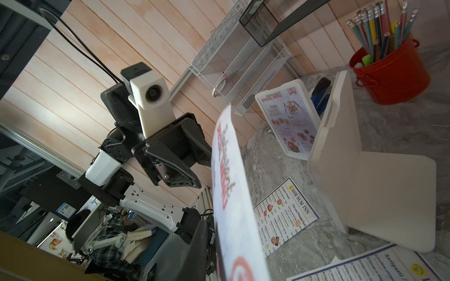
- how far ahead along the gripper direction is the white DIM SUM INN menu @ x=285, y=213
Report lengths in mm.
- 227 millimetres.
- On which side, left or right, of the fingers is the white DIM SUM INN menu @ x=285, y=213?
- Right.
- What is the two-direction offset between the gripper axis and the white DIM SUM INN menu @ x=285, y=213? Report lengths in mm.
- Right 180 millimetres, then down 260 millimetres.
